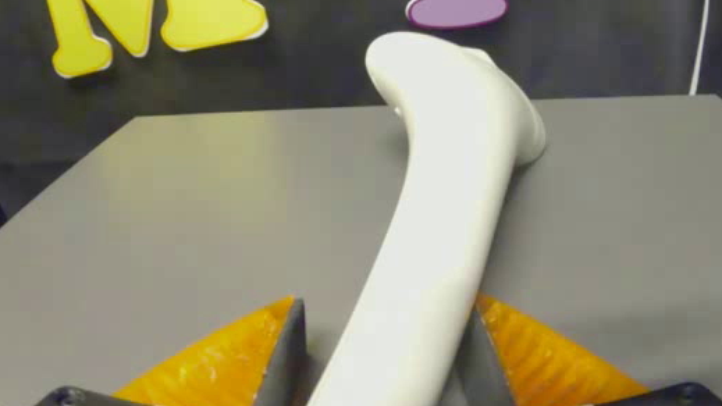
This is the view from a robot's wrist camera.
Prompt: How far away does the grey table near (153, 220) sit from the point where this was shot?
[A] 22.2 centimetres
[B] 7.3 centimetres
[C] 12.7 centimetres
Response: A

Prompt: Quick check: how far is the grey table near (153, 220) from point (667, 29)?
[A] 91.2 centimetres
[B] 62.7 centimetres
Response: B

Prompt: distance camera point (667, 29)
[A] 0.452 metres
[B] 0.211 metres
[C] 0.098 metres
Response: A

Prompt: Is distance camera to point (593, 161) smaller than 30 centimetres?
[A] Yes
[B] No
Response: A

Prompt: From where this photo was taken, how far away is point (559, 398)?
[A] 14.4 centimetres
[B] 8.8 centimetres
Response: B

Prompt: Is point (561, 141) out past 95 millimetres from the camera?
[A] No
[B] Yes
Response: B

